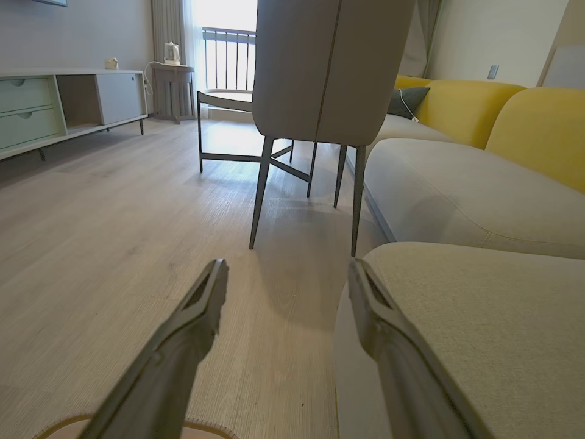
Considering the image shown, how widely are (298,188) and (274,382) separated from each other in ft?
3.900

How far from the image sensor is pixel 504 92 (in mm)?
1596

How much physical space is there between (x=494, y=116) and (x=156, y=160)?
2.052 m

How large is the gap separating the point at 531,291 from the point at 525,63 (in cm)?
215.2

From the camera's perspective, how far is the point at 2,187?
1428 mm

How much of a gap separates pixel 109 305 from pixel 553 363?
0.916 metres

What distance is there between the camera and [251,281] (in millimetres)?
936

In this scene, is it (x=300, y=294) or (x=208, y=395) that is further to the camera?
(x=300, y=294)

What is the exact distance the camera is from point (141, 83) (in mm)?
2477

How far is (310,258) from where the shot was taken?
3.538 ft

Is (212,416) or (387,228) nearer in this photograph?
(212,416)

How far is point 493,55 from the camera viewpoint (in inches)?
87.06

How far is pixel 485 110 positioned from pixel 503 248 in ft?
4.459

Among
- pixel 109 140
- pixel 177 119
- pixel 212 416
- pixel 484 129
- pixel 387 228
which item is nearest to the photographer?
pixel 212 416

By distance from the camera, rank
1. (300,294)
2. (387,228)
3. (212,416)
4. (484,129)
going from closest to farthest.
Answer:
(212,416) < (300,294) < (387,228) < (484,129)

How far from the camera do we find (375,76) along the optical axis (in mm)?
827

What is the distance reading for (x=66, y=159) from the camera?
1891 millimetres

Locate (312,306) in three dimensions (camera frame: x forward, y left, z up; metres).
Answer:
(0.862, -0.058, -0.250)

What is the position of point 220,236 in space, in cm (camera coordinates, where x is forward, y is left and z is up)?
(117.6, 28.5, -6.6)

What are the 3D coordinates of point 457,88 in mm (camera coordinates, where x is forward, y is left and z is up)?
(1965, -1075, 854)

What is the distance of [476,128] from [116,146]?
8.079 ft

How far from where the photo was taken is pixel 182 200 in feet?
4.772

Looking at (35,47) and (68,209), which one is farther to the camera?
(35,47)
